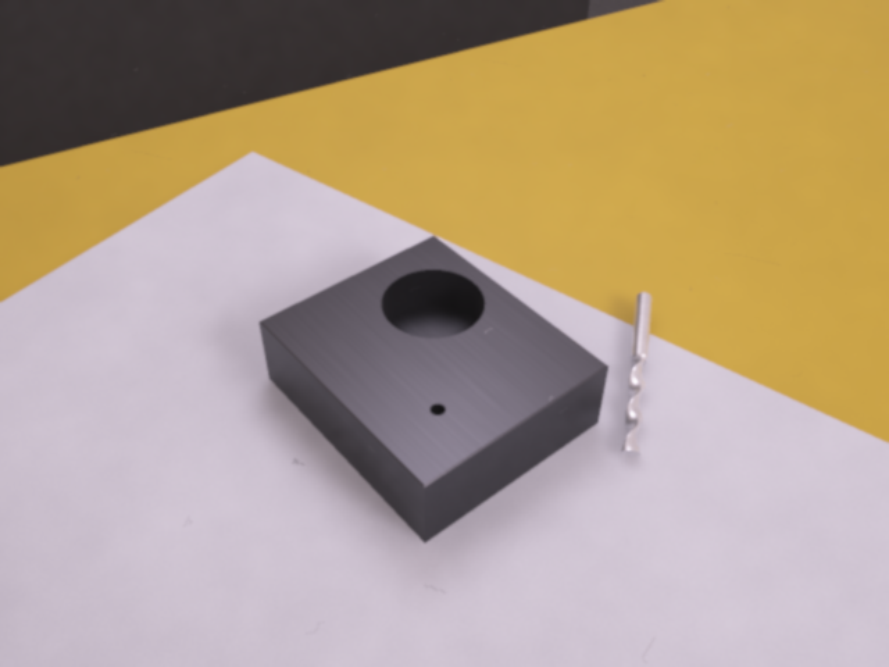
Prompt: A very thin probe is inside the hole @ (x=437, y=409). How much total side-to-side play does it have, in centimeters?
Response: 0.4

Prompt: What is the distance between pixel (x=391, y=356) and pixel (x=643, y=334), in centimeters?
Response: 9.0

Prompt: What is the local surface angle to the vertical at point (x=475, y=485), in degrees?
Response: 0

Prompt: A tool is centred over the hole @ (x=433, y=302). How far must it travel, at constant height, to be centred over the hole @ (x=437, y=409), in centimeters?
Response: 4.5

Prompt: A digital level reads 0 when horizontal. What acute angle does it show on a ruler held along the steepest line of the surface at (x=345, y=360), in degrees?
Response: 0

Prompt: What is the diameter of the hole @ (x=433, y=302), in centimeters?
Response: 3.2

